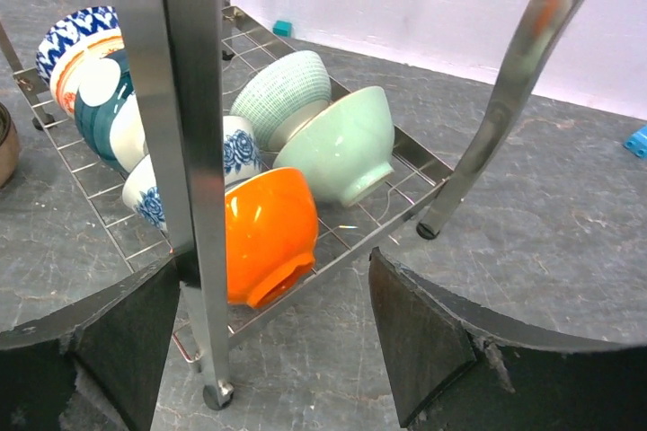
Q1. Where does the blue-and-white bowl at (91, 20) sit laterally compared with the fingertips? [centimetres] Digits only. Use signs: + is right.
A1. -16.6

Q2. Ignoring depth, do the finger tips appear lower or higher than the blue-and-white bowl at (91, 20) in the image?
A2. lower

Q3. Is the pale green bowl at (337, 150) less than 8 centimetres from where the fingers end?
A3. nope

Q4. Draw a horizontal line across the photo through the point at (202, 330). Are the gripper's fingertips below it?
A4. nope

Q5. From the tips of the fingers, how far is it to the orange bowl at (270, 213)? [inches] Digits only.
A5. 3.5

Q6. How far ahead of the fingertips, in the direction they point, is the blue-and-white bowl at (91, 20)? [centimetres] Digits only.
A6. 27.2

